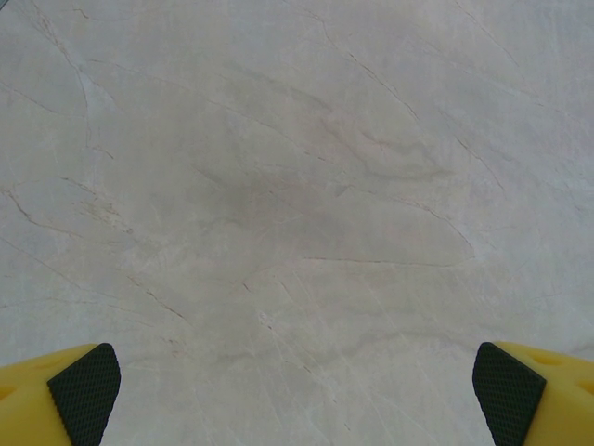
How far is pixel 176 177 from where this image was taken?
230 mm

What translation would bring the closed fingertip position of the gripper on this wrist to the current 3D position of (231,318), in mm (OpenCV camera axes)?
(-36, 20, 121)

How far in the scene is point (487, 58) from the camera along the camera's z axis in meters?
0.296

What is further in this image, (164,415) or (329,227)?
(329,227)

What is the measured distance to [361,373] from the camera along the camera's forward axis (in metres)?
0.217

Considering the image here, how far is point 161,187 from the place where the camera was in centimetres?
22.7

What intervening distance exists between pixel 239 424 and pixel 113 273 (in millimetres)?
111

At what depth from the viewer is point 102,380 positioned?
0.286 ft

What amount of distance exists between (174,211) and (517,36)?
12.43 inches

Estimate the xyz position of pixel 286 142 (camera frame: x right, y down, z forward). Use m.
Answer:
(-0.004, -0.055, 0.248)

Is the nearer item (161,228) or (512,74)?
(161,228)

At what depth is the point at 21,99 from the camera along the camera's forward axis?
227 millimetres

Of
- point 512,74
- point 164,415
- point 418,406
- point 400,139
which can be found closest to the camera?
point 164,415

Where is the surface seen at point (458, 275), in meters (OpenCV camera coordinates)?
(0.112, 0.034, 0.243)

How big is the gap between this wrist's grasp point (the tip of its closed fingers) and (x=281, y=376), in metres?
0.128

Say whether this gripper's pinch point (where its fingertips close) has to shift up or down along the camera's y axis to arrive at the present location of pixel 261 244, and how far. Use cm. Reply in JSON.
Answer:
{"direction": "up", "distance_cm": 2.2}

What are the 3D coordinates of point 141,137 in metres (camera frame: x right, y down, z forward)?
(-0.096, -0.056, 0.233)

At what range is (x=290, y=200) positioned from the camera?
23.8cm

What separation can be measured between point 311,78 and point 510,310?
8.34 inches

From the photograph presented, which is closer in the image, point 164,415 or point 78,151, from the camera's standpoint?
point 164,415

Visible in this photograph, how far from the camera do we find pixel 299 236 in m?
0.233

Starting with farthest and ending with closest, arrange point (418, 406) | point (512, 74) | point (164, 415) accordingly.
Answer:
point (512, 74)
point (418, 406)
point (164, 415)

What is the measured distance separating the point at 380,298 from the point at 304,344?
0.056 meters

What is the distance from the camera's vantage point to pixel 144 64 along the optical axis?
0.807ft

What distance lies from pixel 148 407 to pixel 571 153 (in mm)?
347

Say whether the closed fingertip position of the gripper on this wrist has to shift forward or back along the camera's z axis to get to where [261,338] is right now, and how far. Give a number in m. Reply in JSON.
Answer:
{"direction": "forward", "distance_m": 0.121}
